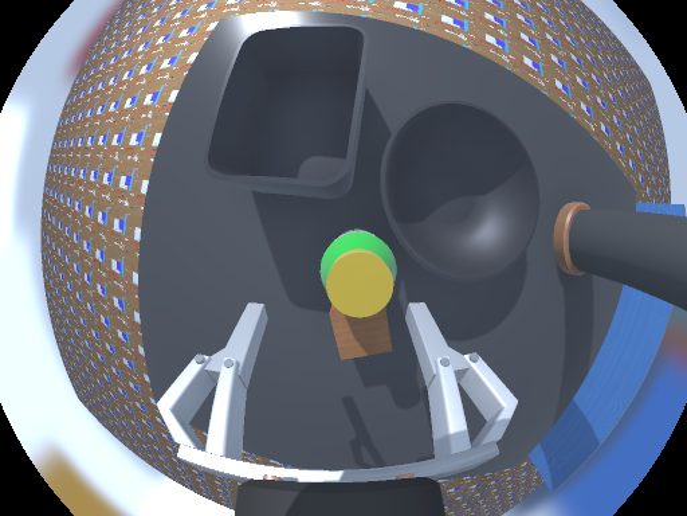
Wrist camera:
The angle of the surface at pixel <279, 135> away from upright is 90 deg.
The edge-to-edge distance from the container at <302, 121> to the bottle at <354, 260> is 1.2 inches.
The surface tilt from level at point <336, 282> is 0 deg.
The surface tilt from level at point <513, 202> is 57 deg.
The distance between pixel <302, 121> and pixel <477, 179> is 6.8 inches.
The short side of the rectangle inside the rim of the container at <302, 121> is 3.7 inches.
